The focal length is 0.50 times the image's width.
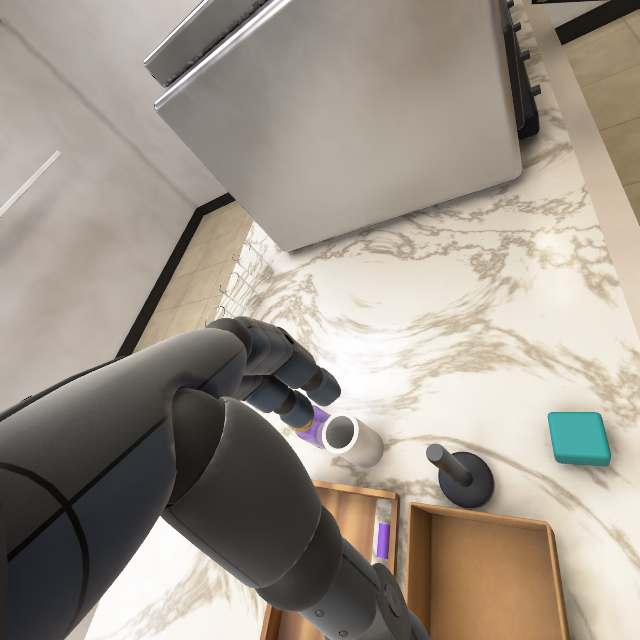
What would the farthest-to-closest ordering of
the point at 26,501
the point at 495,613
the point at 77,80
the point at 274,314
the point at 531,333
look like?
the point at 77,80
the point at 274,314
the point at 531,333
the point at 495,613
the point at 26,501

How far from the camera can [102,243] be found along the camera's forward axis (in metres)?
3.20

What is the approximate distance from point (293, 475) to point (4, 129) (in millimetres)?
3954

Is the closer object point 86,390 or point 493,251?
point 86,390

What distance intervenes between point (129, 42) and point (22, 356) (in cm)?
265.1

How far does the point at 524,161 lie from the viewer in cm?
64.4

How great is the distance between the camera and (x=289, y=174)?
0.69 m

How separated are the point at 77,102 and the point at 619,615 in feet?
14.80

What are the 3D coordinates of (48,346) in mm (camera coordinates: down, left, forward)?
(215, 2198, 2733)

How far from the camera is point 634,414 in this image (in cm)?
36.8

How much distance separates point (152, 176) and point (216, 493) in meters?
4.43

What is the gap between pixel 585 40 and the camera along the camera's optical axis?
85.91 inches

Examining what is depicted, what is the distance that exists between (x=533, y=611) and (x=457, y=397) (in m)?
0.23

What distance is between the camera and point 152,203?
3.70m

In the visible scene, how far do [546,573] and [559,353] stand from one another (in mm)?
248

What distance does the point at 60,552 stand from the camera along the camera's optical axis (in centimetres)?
4.2

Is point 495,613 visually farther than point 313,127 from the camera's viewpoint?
No

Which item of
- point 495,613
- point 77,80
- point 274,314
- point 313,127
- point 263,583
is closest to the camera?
point 263,583

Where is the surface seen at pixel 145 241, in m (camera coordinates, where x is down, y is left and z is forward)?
(-0.830, 1.845, 3.569)

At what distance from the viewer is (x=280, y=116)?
591 millimetres

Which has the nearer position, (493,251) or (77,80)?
(493,251)

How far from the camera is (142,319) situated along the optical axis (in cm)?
340.7

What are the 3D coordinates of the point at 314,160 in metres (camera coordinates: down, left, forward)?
(-0.308, 0.011, 0.651)
